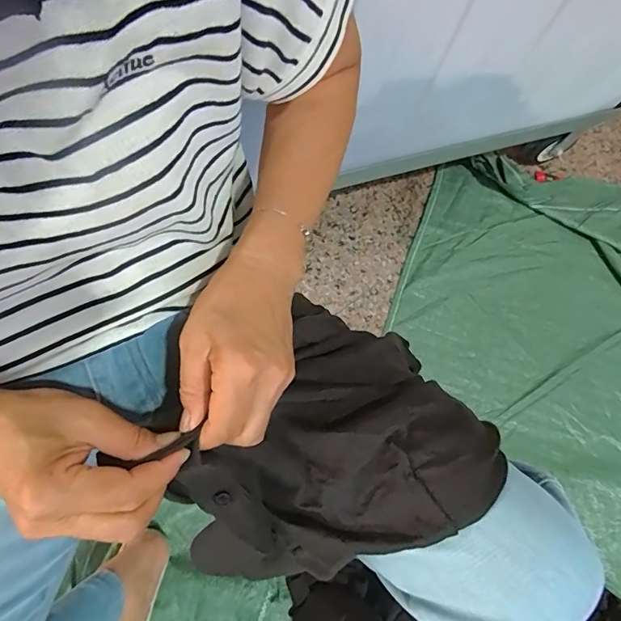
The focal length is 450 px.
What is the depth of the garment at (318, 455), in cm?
35.5
